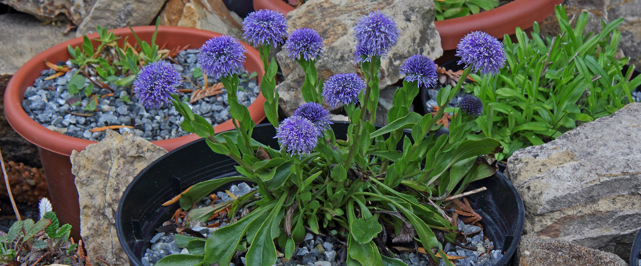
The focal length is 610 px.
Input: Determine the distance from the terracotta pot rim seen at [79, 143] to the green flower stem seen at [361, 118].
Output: 11.3 in
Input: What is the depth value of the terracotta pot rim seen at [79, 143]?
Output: 22.1 in
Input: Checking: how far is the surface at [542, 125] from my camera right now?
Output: 22.3 in
